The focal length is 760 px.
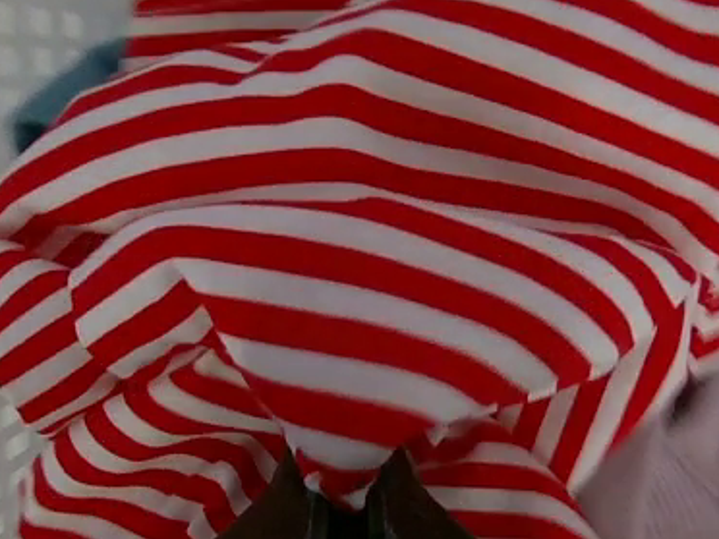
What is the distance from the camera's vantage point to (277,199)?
0.403ft

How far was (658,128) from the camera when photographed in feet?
0.41

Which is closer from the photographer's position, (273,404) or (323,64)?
(273,404)

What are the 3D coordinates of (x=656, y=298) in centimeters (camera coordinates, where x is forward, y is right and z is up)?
(12.3, 4.9, -0.5)

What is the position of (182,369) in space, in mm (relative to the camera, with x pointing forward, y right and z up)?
(126, -30, -17)

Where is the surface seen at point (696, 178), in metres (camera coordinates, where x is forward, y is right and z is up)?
(0.128, 0.057, 0.015)

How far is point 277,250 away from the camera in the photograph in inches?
4.42

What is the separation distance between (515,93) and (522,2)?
0.01m

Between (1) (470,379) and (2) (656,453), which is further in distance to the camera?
(2) (656,453)

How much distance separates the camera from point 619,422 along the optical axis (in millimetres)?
136

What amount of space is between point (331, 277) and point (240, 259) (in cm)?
1.4

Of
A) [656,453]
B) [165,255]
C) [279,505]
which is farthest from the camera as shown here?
[656,453]

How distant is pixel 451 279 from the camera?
0.11 meters

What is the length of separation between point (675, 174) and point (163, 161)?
8.6 centimetres

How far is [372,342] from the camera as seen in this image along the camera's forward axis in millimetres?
106

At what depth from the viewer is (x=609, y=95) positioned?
12.3cm

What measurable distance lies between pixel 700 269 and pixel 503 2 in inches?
2.24

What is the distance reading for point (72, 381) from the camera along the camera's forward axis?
0.14 m

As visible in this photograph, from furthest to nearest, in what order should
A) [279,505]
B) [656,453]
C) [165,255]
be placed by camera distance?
[656,453], [165,255], [279,505]

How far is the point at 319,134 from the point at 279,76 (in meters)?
0.01

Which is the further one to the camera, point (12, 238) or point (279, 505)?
point (12, 238)

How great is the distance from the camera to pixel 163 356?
0.13 meters

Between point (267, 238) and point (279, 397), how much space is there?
0.02m
